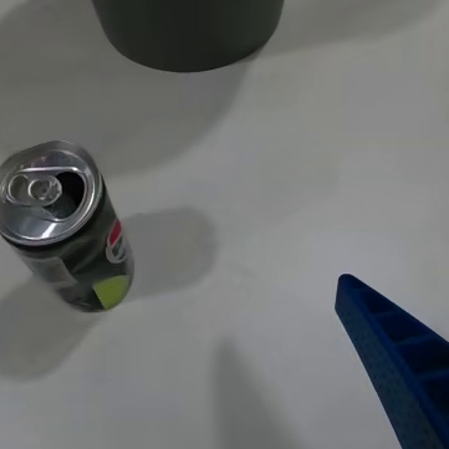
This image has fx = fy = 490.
Query: In the real world, how wide is the can?
Result: Approximately 5 cm.
Query: Find the depth of the can.
Result: Approximately 21 cm.
